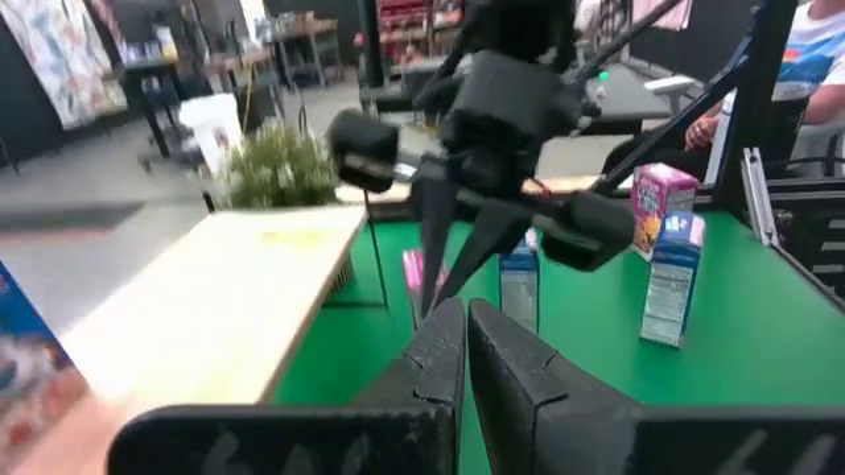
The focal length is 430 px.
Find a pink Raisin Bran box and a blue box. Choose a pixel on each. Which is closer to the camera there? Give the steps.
Pink Raisin Bran box: at (664, 186), depth ≈ 52.6 cm
Blue box: at (679, 244), depth ≈ 40.2 cm
Depths: 40.2 < 52.6
Answer: blue box
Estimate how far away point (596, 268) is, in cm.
27.5
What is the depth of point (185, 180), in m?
3.527
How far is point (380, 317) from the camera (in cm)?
54.9
